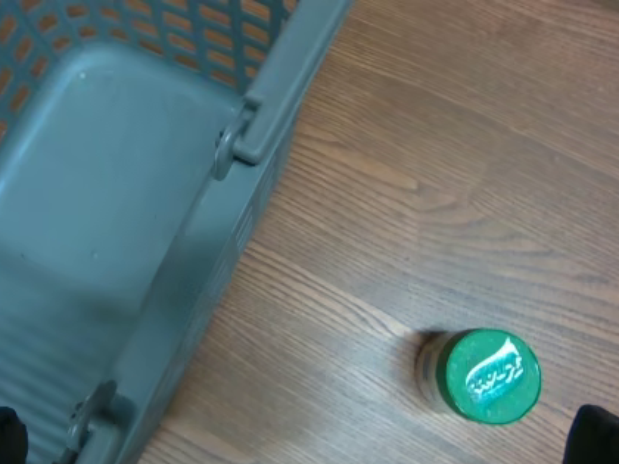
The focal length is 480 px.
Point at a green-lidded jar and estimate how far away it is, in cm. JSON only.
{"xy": [476, 363], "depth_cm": 32.6}
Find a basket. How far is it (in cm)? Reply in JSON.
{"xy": [50, 134], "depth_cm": 44.4}
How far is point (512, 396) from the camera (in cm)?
32.2
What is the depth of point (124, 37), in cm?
44.1
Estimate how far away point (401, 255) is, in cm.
42.8
